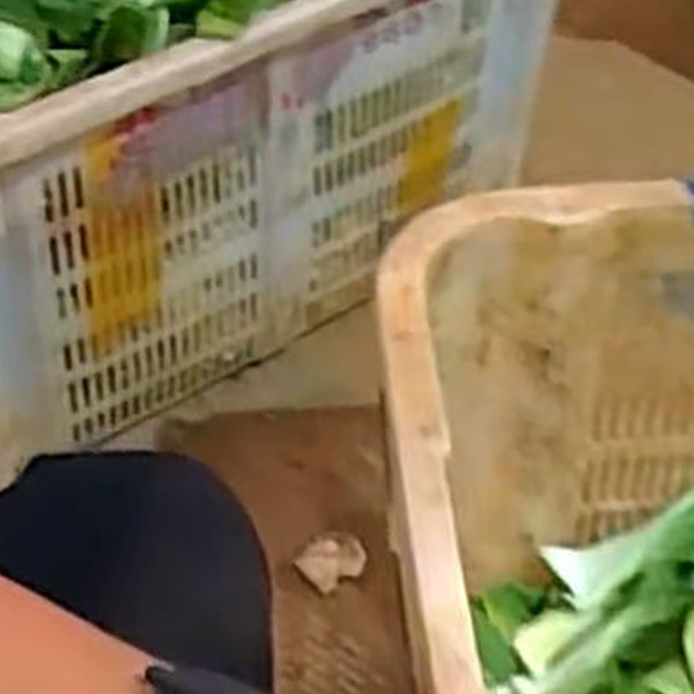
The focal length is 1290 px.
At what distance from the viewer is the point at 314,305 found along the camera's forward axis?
1085 mm

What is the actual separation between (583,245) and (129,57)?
30.7cm

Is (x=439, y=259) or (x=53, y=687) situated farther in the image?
(x=439, y=259)

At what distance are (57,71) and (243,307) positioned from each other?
27.9 centimetres

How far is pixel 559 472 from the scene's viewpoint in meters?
0.824

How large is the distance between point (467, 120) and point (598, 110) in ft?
1.325

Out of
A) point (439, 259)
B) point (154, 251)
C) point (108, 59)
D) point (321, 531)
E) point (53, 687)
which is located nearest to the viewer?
point (53, 687)

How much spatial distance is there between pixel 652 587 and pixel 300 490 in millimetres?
302

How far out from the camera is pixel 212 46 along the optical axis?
2.610 ft

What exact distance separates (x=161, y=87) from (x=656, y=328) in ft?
1.074

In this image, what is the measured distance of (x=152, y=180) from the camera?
85.2 cm

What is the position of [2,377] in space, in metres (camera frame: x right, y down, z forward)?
(-0.241, 0.022, 0.885)

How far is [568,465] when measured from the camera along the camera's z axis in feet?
2.703

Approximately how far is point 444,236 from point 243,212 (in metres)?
0.274

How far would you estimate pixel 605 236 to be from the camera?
0.710 m

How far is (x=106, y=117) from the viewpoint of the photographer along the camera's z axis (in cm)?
76.4

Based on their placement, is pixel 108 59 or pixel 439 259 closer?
pixel 439 259

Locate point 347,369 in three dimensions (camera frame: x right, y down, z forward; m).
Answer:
(-0.001, 0.017, 1.101)

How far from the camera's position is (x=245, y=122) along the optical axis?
2.880 feet

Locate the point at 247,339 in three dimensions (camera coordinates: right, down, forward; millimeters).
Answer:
(-81, -7, 1047)

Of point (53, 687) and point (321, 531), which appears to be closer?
point (53, 687)

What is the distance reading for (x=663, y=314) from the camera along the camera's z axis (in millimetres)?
763

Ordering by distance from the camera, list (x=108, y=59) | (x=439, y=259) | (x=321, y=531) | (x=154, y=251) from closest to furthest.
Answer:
(x=439, y=259)
(x=108, y=59)
(x=154, y=251)
(x=321, y=531)
